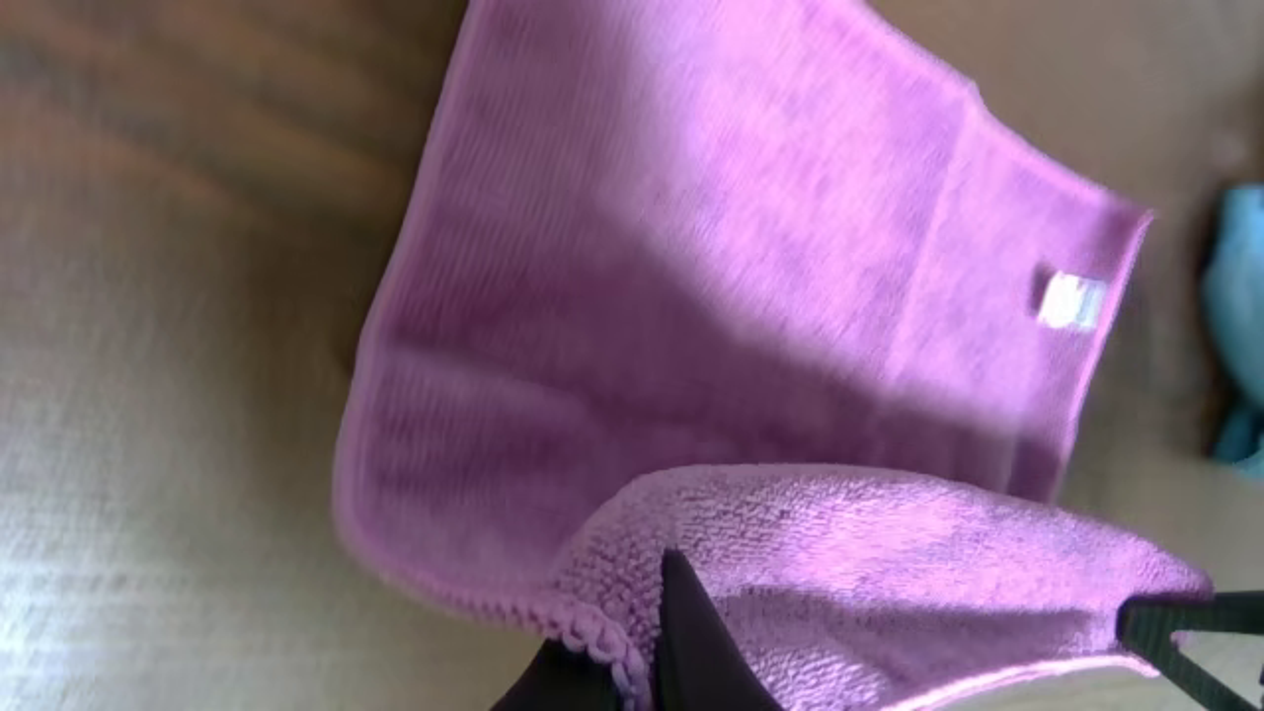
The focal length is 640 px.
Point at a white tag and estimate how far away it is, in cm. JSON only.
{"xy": [1073, 295], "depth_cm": 30.9}
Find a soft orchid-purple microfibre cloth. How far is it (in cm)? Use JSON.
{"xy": [739, 237], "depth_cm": 19.5}
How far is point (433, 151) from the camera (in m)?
0.146
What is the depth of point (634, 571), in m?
0.084
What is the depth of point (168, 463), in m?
0.127
